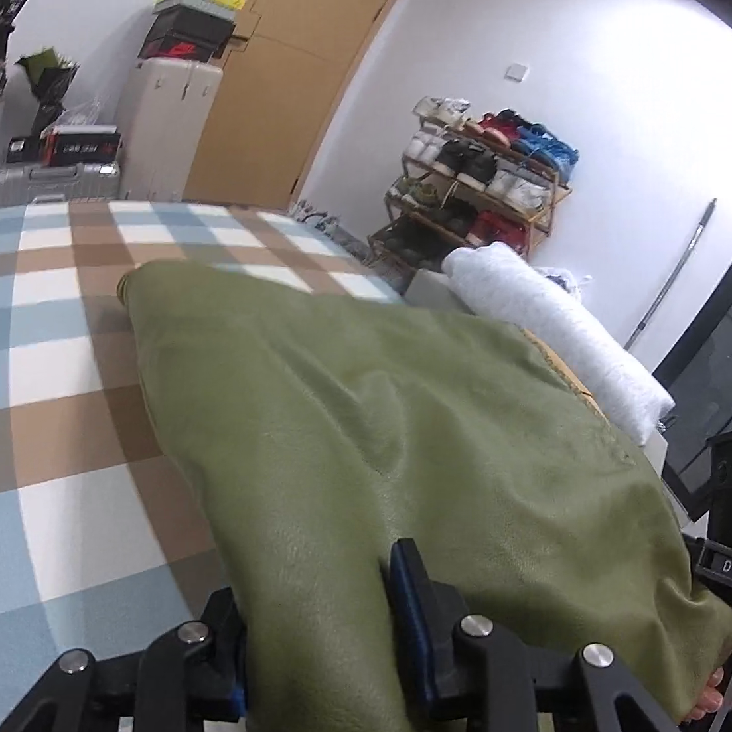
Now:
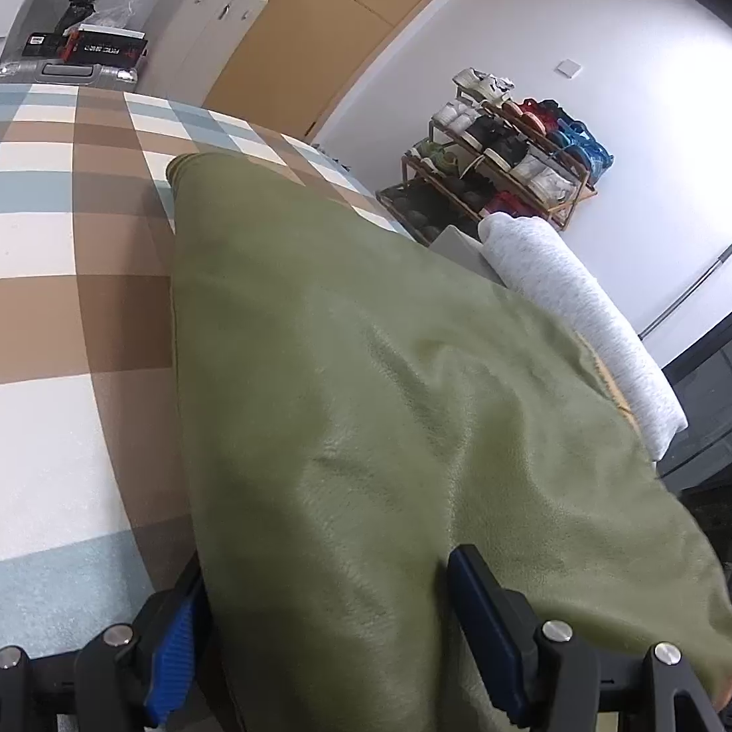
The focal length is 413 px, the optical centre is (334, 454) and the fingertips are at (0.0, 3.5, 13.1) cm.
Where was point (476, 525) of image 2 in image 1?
[414, 521]
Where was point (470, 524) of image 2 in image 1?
[410, 521]
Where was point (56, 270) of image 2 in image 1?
[87, 388]
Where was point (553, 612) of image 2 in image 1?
[495, 601]
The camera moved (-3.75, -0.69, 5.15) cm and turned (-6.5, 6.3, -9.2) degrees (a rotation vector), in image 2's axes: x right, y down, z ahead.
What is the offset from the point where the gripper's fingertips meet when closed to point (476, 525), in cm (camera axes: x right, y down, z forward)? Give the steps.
Same point in image 1: (414, 521)
Lens distortion: small
Corrected for the turn = (414, 521) rotated by (6.5, -6.3, 9.2) degrees = (359, 481)
Parallax in x = 359 − 476 = -117 px
Pixels from centre = 359 − 334 = 25 px
Depth = (focal length × move right − pixels from centre × move ahead) / parallax = (413 × (-3.75) − 25 × 5.15) / (-117) = (-1548.75 − 128.75) / (-117) = -1677.5 / (-117) = 14.3 cm
Right of the camera ≈ 5.2 cm
Down from the camera ≈ 2.6 cm
Offset = (right, down, depth) − fingertips = (5.2, 2.6, 14.3) − (0.0, 3.5, 13.1) = (5.2, -0.9, 1.2) cm
If I closed now, would that point be between the fingertips? no
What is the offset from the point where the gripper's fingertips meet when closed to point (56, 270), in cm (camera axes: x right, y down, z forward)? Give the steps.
Same point in image 1: (87, 388)
Lens distortion: too large to triangulate
Depth ≈ 13.3 cm
Right of the camera ≈ -11.8 cm
Down from the camera ≈ -7.8 cm
Offset = (right, down, depth) − fingertips = (-11.8, -7.8, 13.3) − (0.0, 3.5, 13.1) = (-11.8, -11.3, 0.2) cm
If I closed now, would that point be between the fingertips? no
